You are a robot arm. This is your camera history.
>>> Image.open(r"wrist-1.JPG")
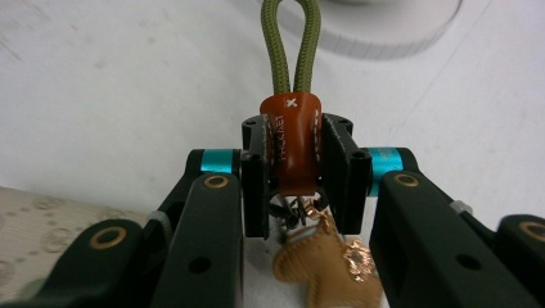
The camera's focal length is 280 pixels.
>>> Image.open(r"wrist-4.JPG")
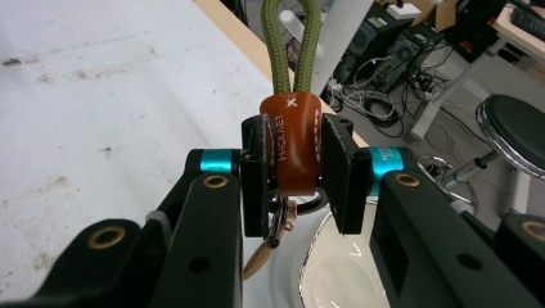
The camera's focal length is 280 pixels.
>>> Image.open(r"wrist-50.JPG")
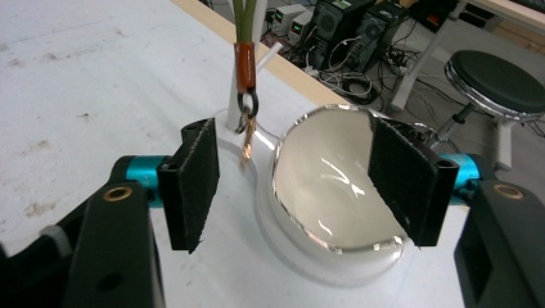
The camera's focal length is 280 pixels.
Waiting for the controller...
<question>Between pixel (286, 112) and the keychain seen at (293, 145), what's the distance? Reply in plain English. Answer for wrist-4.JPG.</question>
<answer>Taking depth into account, pixel (286, 112) and the keychain seen at (293, 145) are 0.015 metres apart.</answer>
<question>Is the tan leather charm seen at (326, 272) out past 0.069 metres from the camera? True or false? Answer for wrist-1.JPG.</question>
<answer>True</answer>
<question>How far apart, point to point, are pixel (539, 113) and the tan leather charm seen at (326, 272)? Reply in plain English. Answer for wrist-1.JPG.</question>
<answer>From pixel (539, 113) to the tan leather charm seen at (326, 272) it is 0.192 metres.</answer>
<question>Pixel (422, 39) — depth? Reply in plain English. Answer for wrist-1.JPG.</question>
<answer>As far as I can tell, pixel (422, 39) is 0.185 metres from the camera.</answer>
